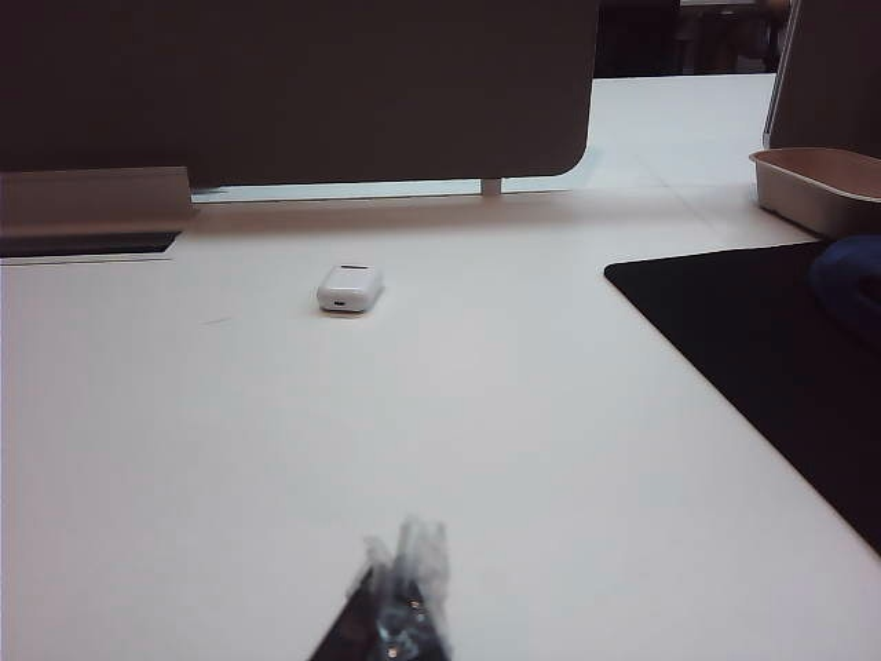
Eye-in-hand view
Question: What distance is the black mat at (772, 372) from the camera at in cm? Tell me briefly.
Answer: Maybe 40 centimetres.

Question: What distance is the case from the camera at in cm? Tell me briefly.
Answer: Maybe 47 centimetres.

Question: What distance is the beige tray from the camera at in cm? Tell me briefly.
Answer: Maybe 55 centimetres.

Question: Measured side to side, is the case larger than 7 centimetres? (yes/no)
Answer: no

